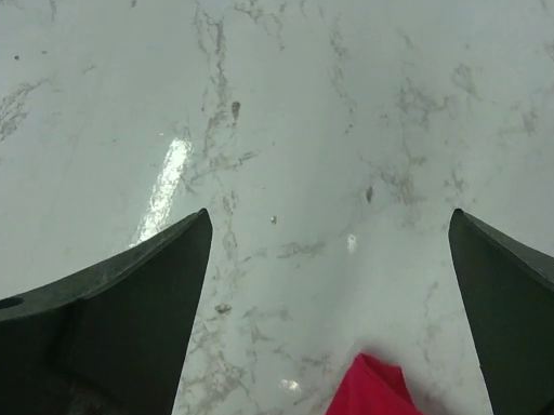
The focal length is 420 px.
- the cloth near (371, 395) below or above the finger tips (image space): below
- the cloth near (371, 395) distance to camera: 0.316 m
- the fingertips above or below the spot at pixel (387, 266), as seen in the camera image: above
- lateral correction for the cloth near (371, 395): right
